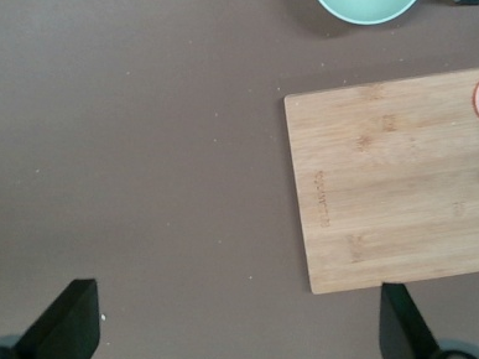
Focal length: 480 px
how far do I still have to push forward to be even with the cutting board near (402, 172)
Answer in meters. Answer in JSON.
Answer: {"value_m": 0.369}
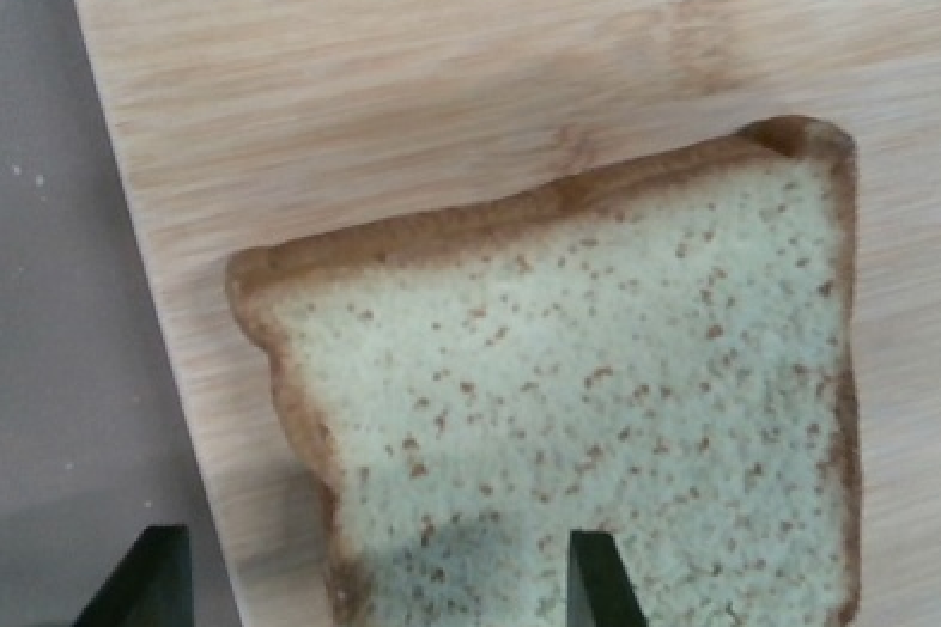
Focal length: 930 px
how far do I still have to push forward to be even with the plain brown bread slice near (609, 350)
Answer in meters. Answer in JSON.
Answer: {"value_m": 0.008}
